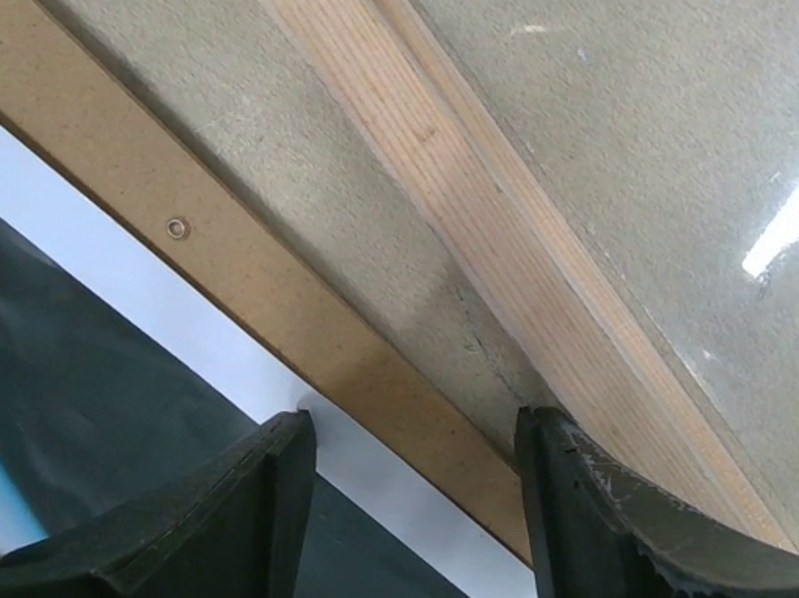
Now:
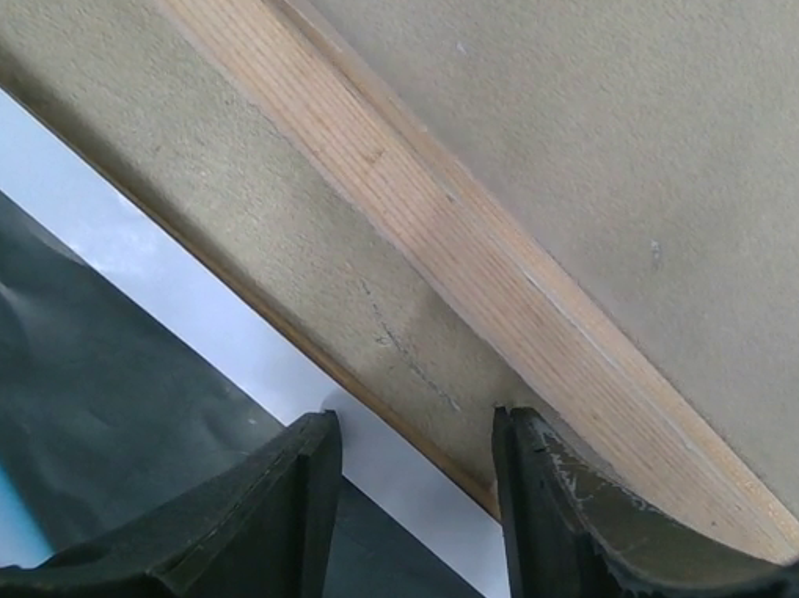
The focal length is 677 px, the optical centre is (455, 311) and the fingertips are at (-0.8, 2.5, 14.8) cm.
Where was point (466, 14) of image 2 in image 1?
[591, 19]
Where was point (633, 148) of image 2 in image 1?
[752, 169]
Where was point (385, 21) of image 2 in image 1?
[505, 21]
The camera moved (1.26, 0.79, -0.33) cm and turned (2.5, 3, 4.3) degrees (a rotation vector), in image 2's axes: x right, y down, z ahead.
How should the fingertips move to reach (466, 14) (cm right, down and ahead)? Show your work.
Match in image 1: (591, 19)
Lens distortion: small
With the camera's turn undone = (591, 19) rotated by (-2.5, -3, -4.3) degrees = (532, 48)
Parallax in x = 532 - 466 = 66 px
Pixels from centre = 532 - 455 = 77 px
Depth = (focal length · move right - pixels from centre · move ahead) / parallax = (677 · 1.26 - 77 · (-0.33)) / 66 = (853.02 - (-25.41)) / 66 = 878.43 / 66 = 13.3 cm
Right of the camera = (x - centre x) · depth / focal length = (466 - 455) · 13.3 / 677 = 0.2 cm
Down from the camera = (y - centre y) · depth / focal length = (14 - 311) · 13.3 / 677 = -5.8 cm
From the fingertips = (right, down, depth) - fingertips = (0.2, -5.8, 13.3) - (-0.8, 2.5, 14.8) = (1.0, -8.3, -1.5) cm
If I closed now, would that point be between the fingertips? no
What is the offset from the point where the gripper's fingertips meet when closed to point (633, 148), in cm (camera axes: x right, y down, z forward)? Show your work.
Match in image 1: (752, 169)
Lens distortion: small
With the camera's turn undone = (752, 169) rotated by (-2.5, -3, -4.3) degrees = (698, 182)
Parallax in x = 698 - 633 = 65 px
Pixels from centre = 698 - 455 = 243 px
Depth = (focal length · move right - pixels from centre · move ahead) / parallax = (677 · 1.26 - 243 · (-0.33)) / 65 = (853.02 - (-80.19)) / 65 = 933.21 / 65 = 14.4 cm
Right of the camera = (x - centre x) · depth / focal length = (633 - 455) · 14.4 / 677 = 3.8 cm
Down from the camera = (y - centre y) · depth / focal length = (148 - 311) · 14.4 / 677 = -3.5 cm
From the fingertips = (right, down, depth) - fingertips = (3.8, -3.5, 14.4) - (-0.8, 2.5, 14.8) = (4.6, -6.0, -0.4) cm
If I closed now, would that point be between the fingertips? no
